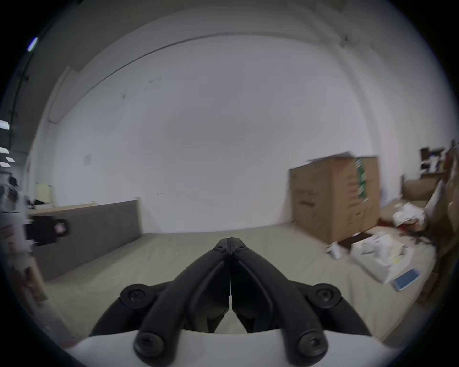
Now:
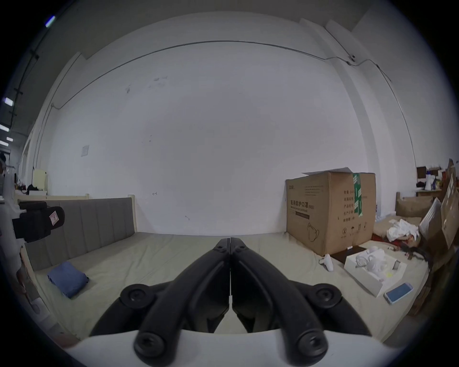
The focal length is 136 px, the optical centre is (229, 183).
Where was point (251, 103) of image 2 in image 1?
[247, 95]
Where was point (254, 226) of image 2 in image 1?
[260, 218]
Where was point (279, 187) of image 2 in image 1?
[283, 177]
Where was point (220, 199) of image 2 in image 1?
[224, 193]
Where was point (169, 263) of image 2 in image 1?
[177, 261]
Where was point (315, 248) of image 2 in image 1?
[322, 236]
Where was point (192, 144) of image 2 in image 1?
[192, 142]
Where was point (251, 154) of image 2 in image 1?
[251, 147]
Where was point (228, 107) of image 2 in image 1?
[224, 101]
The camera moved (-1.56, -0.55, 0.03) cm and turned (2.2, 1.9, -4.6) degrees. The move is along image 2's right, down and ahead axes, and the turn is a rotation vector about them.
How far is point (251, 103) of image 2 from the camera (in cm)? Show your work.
In image 1: (247, 95)
Lens distortion: too large to triangulate
Depth by eye ≈ 127.0 cm
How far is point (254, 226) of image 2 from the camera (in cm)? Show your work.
In image 1: (260, 218)
Lens distortion: small
Corrected for the turn = (260, 218) rotated by (-2.2, -1.9, 4.6) degrees = (252, 226)
Disparity in x = 252 - 254 = -2 px, too small to triangulate
Depth by eye ≈ 119.8 cm
